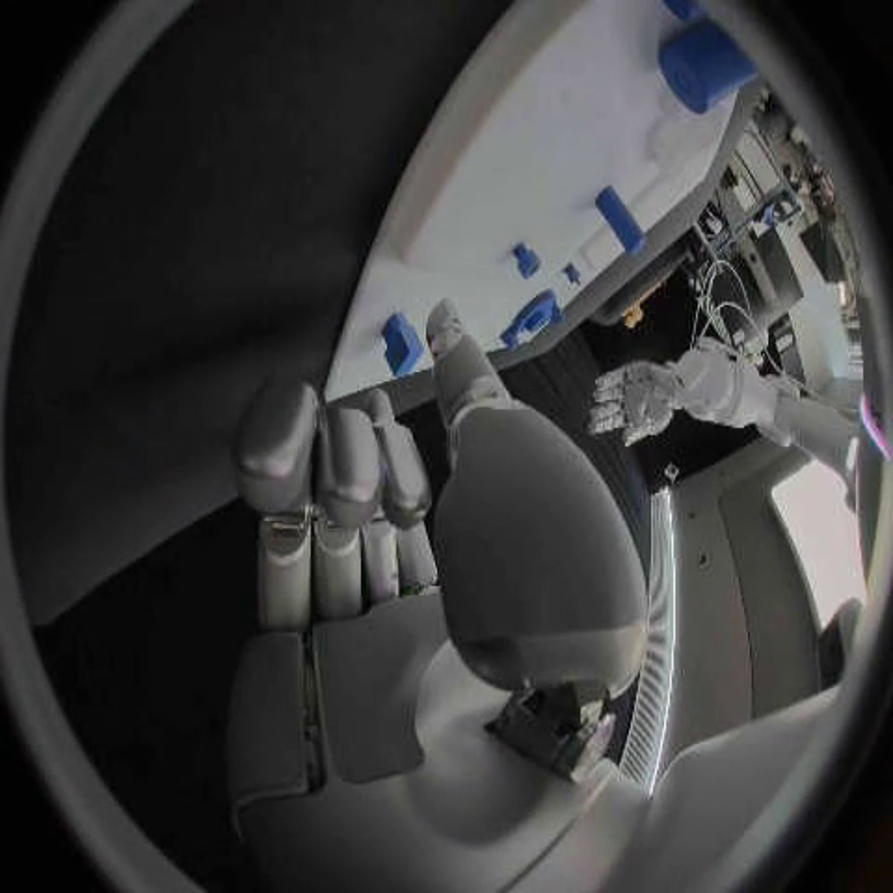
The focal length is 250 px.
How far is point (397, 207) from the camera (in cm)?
7.6
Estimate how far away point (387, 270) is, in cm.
10.4
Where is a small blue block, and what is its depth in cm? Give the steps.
Pixel: (404, 348)
Edges: (385, 353), (415, 334)
Size in pixels = sqrt((415 - 385)^2 + (353 - 334)^2) = 36 px
True size: about 2.0 cm
Distance from the camera = focal length * true size / size in pixels = 250 * 2.0 / 36 = 13.9 cm
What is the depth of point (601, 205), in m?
0.107
